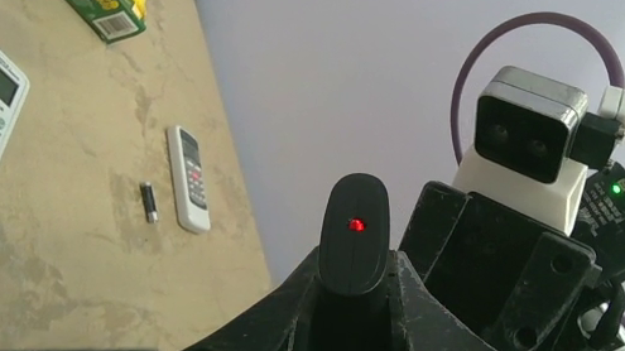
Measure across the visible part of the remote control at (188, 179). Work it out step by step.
Actual size: about 13.6 cm
Endpoints: (180, 126), (196, 232)
Size in pixels = sqrt((196 - 180)^2 + (232 - 126)^2) = 107 px
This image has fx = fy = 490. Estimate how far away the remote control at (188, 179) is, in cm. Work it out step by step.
Depth = focal length * actual size / size in pixels = 490 * 13.6 / 107 = 62.3 cm
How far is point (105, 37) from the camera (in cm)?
51.4
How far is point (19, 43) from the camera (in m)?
0.391
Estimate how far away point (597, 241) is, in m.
0.268
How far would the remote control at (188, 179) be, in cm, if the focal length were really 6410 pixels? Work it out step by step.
Depth = focal length * actual size / size in pixels = 6410 * 13.6 / 107 = 814.7 cm
